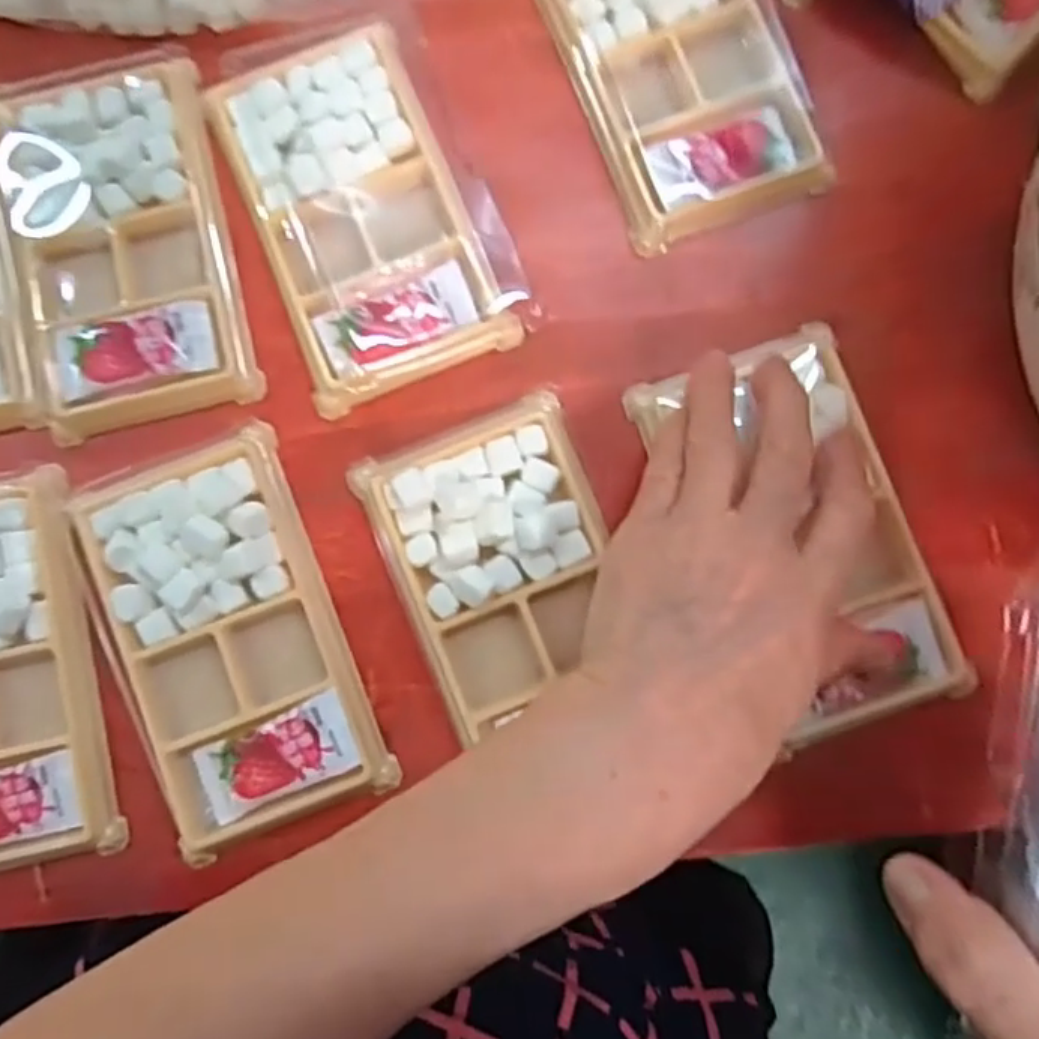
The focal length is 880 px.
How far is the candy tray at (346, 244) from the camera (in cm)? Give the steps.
Edge pixels: (296, 51), (427, 375)
Actual size: about 13.0 cm
Apparent size = sqrt((427 - 296)^2 + (375 - 51)^2) = 349 px
Depth = focal length * actual size / apparent size = 880 * 13.0 / 349 = 32.8 cm
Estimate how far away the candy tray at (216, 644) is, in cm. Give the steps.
Edge pixels: (158, 465), (293, 817)
Actual size: about 13.4 cm
Apparent size = sqrt((293 - 158)^2 + (817 - 465)^2) = 377 px
Depth = focal length * actual size / apparent size = 880 * 13.4 / 377 = 31.3 cm
